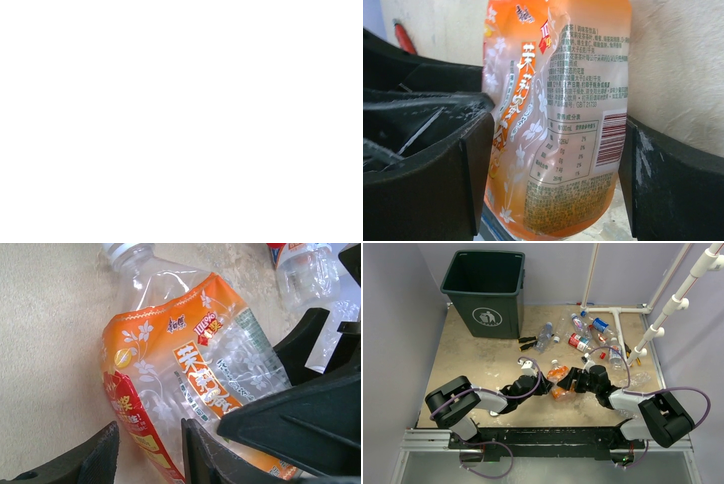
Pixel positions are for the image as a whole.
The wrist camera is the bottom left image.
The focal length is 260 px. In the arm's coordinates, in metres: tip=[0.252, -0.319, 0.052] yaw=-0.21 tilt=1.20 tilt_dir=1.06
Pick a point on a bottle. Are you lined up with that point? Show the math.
Bottle: at (179, 355)
Where the gripper would land if lowered straight down: (154, 424)
Error right in the picture: about 0.005 m
Error up in the picture: about 0.038 m
Picture right, in the arm's axes = (cos(yaw), sin(yaw)) = (cos(-0.21), sin(-0.21)) = (0.978, -0.208)
Picture up, in the arm's axes = (-sin(yaw), cos(yaw)) = (0.208, 0.978)
Move = error right * picture right + error up * picture up = 0.005 * (0.978, -0.208) + 0.038 * (0.208, 0.978) = (0.013, 0.036) m
Goal = tip + move = (0.252, -0.319) + (0.013, 0.036) = (0.265, -0.283) m
Length of the move = sqrt(0.013^2 + 0.036^2) = 0.038 m
Lined up (within 0.02 m)? 0.038 >= 0.02, so no
